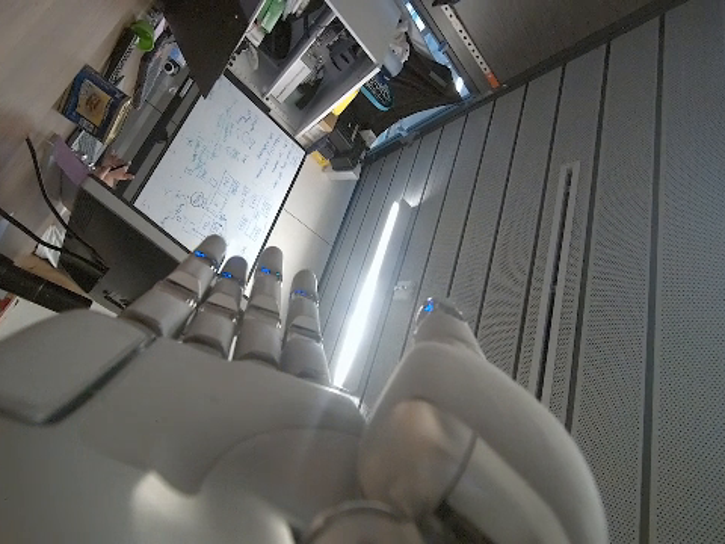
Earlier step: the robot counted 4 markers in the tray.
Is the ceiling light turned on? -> Yes, the ceiling light is on.
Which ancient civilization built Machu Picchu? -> The Inca
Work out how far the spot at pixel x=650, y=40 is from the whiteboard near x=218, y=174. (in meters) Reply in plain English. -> approx 2.17 meters
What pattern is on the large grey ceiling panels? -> Rows of tiny holes
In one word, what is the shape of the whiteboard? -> Rectangular
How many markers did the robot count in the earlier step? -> 4 markers
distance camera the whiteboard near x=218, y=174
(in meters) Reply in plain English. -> 1.88 meters from the camera.
